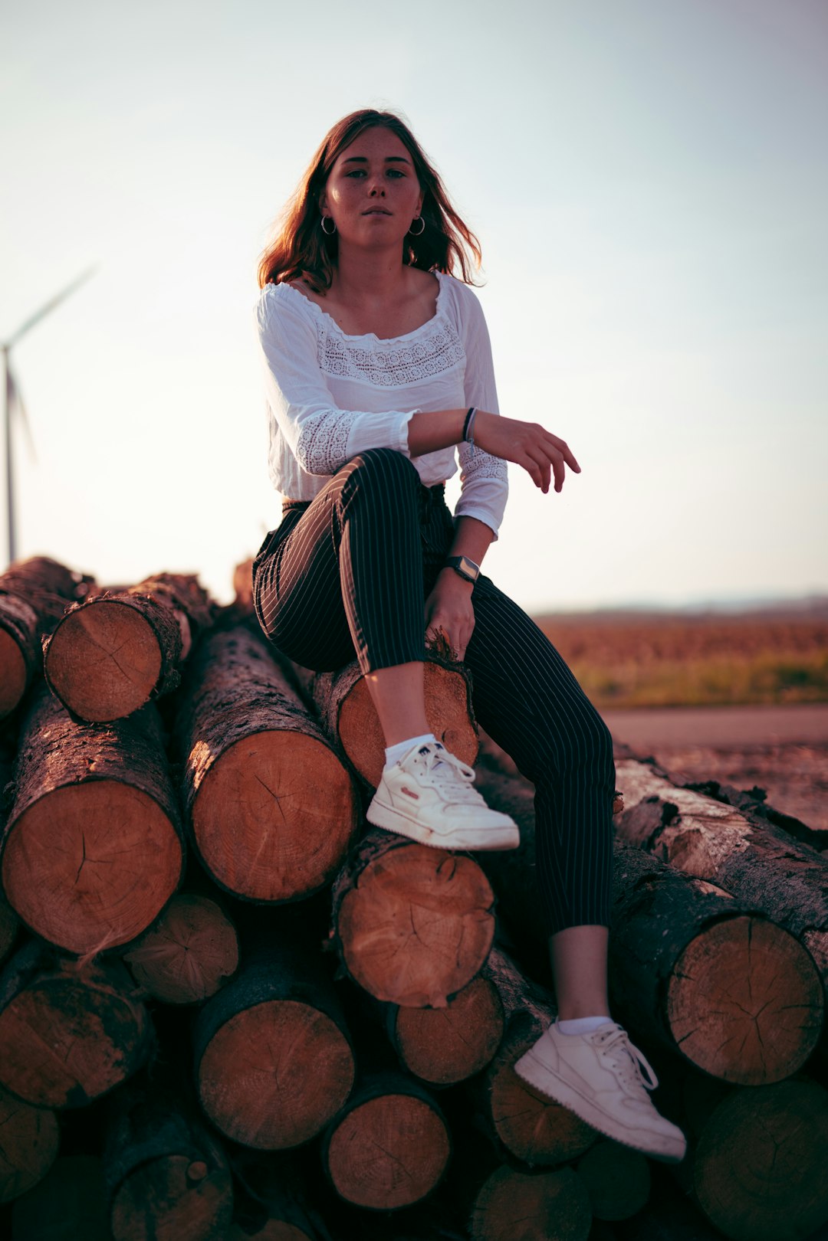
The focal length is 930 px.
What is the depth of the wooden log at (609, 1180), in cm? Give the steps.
Opposite edges: (610, 1140), (610, 1221)
Physical size ≈ 22.6 cm
Apparent size = 1221 − 1140 = 81 px
Depth = focal length × physical size ÷ apparent size = 930 × 22.6 ÷ 81 = 259.5 cm
